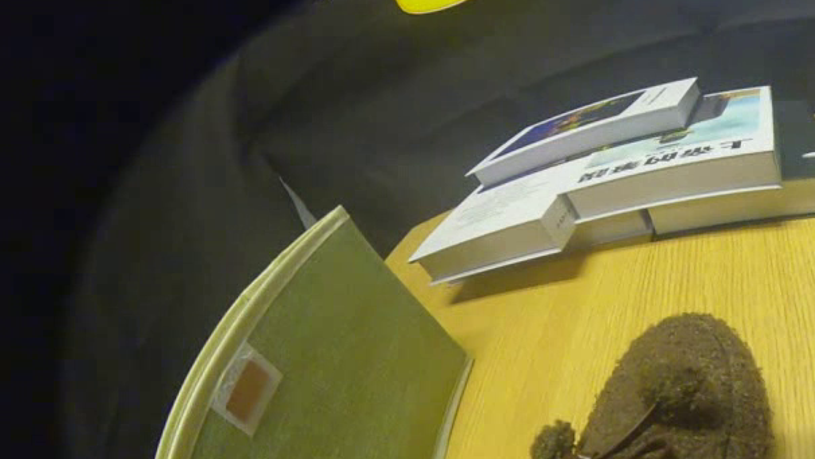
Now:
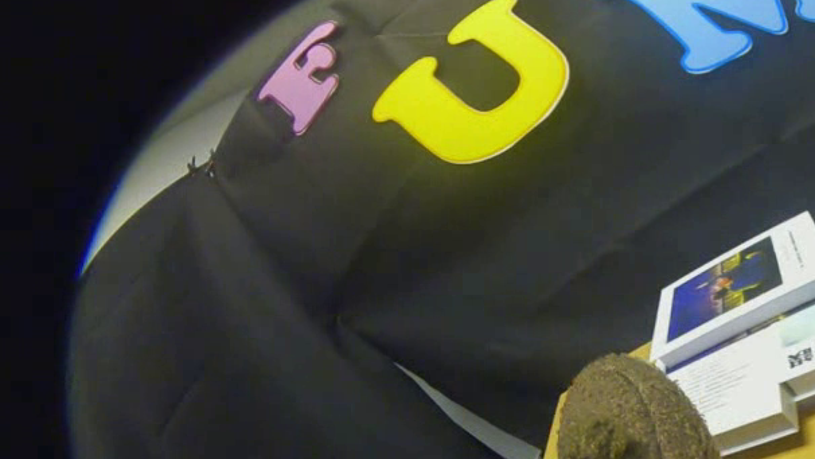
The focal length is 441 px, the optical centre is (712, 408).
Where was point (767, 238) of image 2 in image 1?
[641, 92]
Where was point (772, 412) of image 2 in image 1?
[533, 219]
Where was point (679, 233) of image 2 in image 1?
[576, 90]
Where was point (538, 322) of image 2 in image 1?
[415, 160]
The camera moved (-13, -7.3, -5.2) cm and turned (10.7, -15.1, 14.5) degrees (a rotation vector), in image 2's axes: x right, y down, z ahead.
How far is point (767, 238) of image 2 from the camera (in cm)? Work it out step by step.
Match in image 1: (641, 92)
Lens distortion: too large to triangulate
Depth by eye ≈ 51.6 cm
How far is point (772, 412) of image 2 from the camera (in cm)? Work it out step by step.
Match in image 1: (533, 219)
Lens distortion: too large to triangulate
Depth by eye ≈ 37.7 cm
